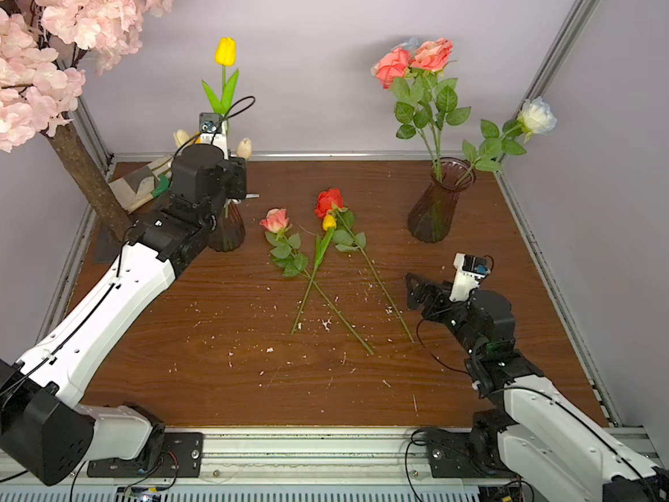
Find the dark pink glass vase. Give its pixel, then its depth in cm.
(430, 218), 101.7 cm
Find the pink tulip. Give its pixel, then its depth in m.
(311, 279), 0.969 m
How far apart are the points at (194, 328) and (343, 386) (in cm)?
33.5
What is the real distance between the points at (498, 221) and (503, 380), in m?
0.584
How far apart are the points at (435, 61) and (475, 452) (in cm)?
68.3
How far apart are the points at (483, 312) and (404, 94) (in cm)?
42.6
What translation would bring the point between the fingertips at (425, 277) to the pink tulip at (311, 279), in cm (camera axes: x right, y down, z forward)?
-23.1, 2.4, 10.3
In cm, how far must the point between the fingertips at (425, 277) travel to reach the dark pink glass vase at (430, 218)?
20.1
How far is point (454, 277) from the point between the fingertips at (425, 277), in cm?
10.2
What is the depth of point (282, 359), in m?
0.860
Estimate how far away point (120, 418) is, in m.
0.590
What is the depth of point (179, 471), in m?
0.735
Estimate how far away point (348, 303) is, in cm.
94.3
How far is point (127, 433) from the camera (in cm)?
59.7
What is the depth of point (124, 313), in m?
0.466
